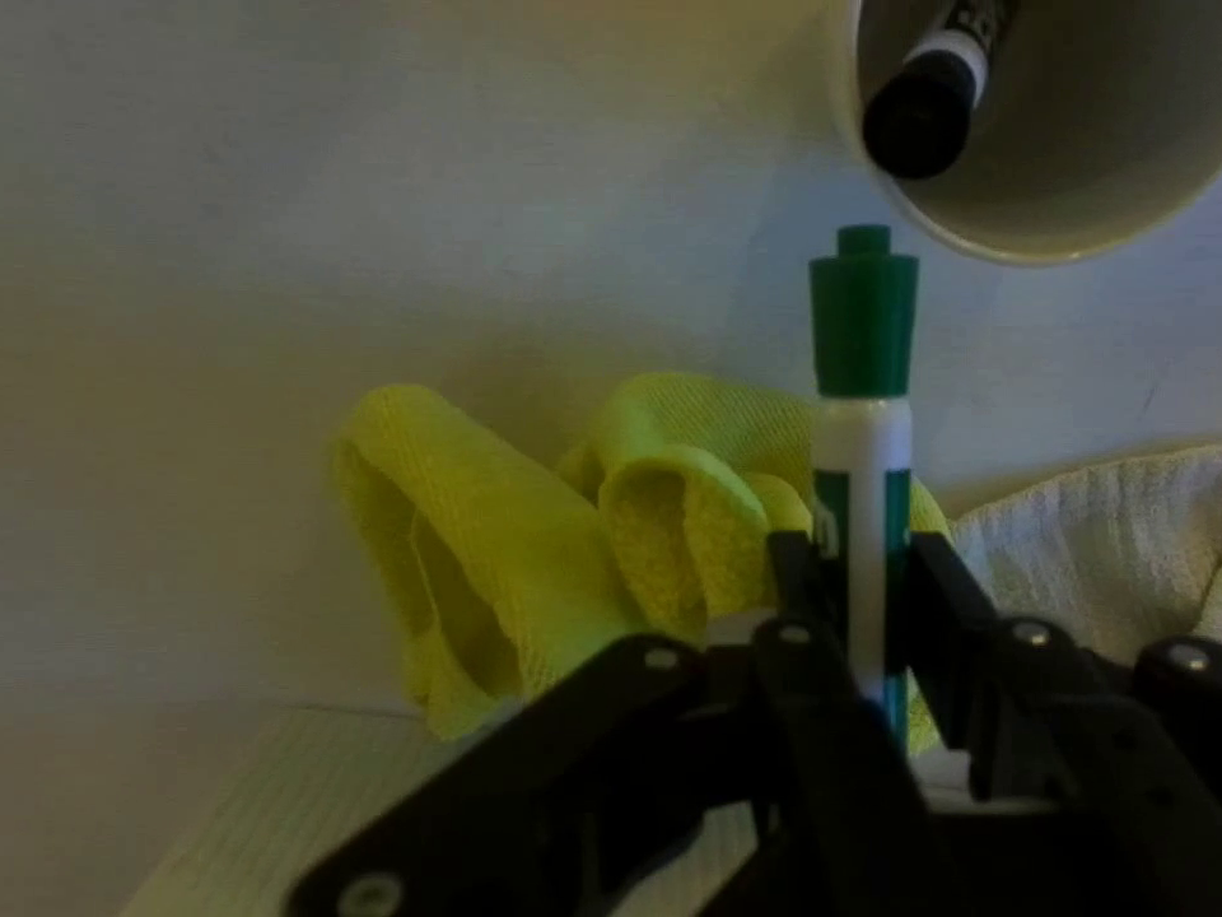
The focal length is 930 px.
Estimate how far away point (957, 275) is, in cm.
28.7
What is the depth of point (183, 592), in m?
0.331
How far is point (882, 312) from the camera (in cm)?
15.0
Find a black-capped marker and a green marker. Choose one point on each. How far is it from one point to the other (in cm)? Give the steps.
Black-capped marker: pixel (922, 121), depth ≈ 16.0 cm
Green marker: pixel (864, 326), depth ≈ 15.0 cm
Difference in the image plane ≈ 3.8 cm
Depth difference = 16.0 - 15.0 = 1.0 cm
Straight-line distance = √(difference in the image plane² + depth difference²) = √(3.8² + 1.0²) = 3.9 cm
